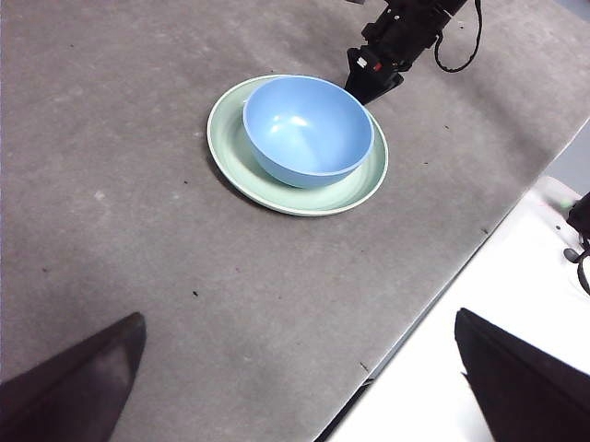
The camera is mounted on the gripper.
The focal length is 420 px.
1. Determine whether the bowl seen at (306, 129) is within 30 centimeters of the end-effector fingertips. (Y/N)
N
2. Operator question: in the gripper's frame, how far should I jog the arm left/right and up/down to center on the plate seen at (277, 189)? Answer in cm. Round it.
The gripper should go 3 centimeters to the left and 5 centimeters down.
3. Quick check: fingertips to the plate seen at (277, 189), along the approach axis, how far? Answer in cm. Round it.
32 centimeters forward.
